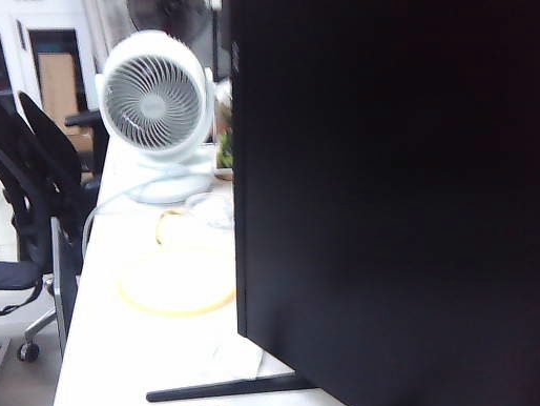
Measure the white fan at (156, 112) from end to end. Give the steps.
Actual span ≈ 32.5 cm
Edges: (156, 31), (156, 202)
Span in the image = 202 - 31 = 171 px
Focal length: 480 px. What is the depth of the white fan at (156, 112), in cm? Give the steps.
Depth = focal length · actual span / span in the image = 480 · 32.5 / 171 = 91.2 cm
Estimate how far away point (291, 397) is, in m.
0.540
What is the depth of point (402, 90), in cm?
29.8
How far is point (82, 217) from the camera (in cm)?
137.1
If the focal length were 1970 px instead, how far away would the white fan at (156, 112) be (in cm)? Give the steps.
Depth = focal length · actual span / span in the image = 1970 · 32.5 / 171 = 374.4 cm
